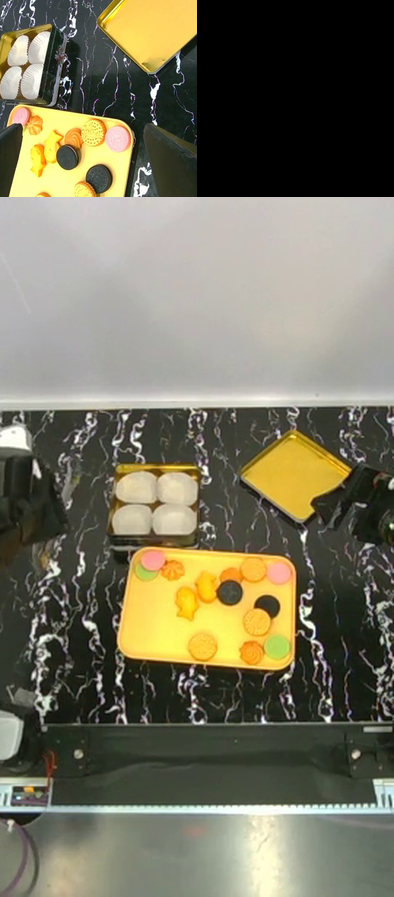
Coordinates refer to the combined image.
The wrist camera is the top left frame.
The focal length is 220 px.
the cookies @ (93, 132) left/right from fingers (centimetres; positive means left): -1.8
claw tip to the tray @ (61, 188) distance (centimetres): 29.6
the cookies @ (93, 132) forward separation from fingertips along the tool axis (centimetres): 12.0
